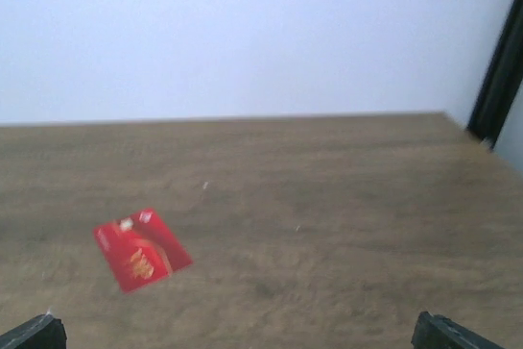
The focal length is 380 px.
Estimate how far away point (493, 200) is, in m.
0.32
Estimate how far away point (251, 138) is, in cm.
44.0
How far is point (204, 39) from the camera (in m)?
0.45
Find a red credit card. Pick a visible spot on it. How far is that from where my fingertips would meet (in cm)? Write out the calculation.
Where the fingertips would meet: pixel (238, 339), depth ≈ 9.5 cm
Red credit card: pixel (143, 252), depth ≈ 28.6 cm
Ahead = object depth - fingertip depth = 28.6 - 9.5 = 19.1 cm
Right of the fingertips ≈ -6.9 cm
Down from the fingertips ≈ 0.3 cm
Straight-line distance = sqrt(ahead^2 + right^2 + down^2) = sqrt(19.1^2 + (-6.9)^2 + 0.3^2) = 20.3 cm
